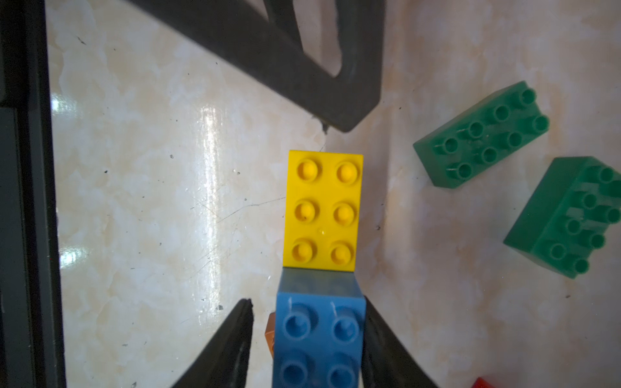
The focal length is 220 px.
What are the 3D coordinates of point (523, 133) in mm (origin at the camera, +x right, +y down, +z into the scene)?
(131, -30, 129)

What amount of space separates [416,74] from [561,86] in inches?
3.81

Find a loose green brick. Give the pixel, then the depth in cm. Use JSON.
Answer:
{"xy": [480, 134], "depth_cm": 12.4}

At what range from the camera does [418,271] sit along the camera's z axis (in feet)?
0.50

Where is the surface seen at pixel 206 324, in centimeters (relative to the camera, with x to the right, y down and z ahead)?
(-7.0, 9.1, 15.7)

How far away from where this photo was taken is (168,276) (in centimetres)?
15.5

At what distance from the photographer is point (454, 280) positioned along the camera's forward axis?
0.505ft

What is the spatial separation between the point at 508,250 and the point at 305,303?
0.533 feet

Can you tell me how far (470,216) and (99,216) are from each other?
259 mm

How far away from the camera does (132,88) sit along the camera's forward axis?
0.15 metres

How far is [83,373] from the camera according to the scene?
160mm

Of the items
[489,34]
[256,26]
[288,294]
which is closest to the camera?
[256,26]

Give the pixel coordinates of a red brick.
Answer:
(484, 383)

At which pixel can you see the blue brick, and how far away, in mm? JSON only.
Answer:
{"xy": [319, 339], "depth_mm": 75}

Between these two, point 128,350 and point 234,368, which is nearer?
point 234,368

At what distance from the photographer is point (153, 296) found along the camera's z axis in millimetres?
156

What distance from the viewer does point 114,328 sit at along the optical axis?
158 millimetres

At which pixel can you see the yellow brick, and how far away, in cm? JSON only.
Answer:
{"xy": [322, 208], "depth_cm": 9.2}

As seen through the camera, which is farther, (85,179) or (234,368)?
(85,179)

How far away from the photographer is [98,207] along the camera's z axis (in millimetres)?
152

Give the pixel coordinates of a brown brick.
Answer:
[270,330]

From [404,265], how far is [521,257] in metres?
0.08
